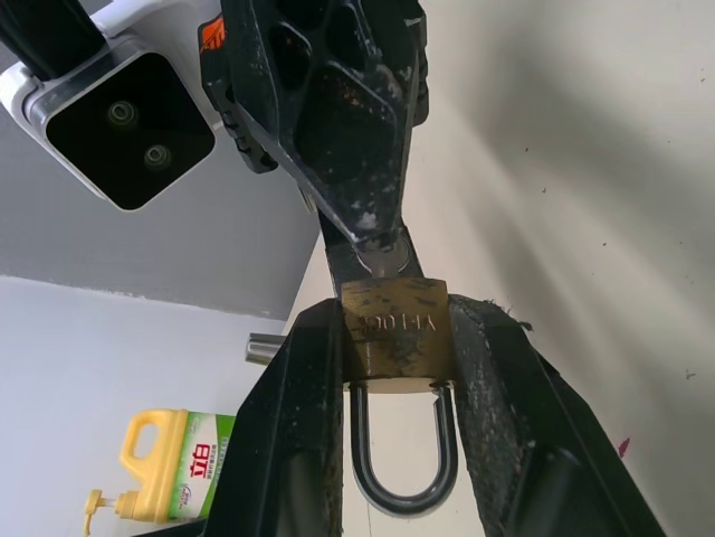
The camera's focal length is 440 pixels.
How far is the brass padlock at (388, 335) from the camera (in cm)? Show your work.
True size: about 2.1 cm
Edge pixels: (350, 336), (452, 334)
Size in the image = sqrt((452 - 350)^2 + (336 - 334)^2) = 102 px
Distance = focal length * true size / size in the image = 440 * 2.1 / 102 = 9.1 cm
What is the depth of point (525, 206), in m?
0.205
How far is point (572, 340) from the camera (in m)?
0.163
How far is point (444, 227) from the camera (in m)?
0.276
